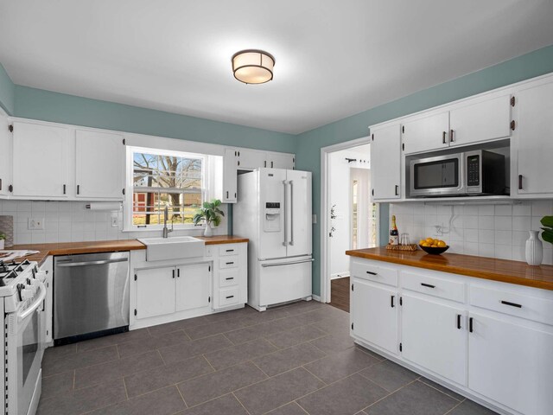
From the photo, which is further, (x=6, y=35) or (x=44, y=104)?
(x=44, y=104)

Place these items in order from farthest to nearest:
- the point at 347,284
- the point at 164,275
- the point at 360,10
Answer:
the point at 347,284 > the point at 164,275 > the point at 360,10

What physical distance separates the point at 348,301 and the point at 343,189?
7.39 feet

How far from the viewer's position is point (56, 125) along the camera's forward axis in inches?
121

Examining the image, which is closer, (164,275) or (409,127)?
(409,127)

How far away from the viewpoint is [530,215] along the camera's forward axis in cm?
235

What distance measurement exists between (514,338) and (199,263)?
3.01 m

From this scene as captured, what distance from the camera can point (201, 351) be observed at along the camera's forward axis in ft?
9.23

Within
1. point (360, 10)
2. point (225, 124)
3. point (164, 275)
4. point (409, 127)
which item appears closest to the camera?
point (360, 10)

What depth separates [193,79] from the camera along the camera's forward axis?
2.90 meters

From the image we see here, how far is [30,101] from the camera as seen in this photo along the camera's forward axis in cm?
310

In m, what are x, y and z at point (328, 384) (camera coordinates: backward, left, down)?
(-2.29, -0.40, 1.35)

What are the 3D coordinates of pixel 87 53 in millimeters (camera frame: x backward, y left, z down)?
(-2418, 1523, -1244)

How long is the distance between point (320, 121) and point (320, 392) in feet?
10.8

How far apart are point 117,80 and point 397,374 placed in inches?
144

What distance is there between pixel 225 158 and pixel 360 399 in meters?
3.18

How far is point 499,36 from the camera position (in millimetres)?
2141

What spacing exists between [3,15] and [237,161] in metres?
2.70

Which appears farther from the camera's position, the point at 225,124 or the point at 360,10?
the point at 225,124

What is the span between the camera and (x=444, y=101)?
2.92m

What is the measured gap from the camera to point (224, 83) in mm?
2975

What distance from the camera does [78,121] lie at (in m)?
3.32

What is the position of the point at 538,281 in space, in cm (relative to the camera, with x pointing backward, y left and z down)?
(-174, -152, 43)
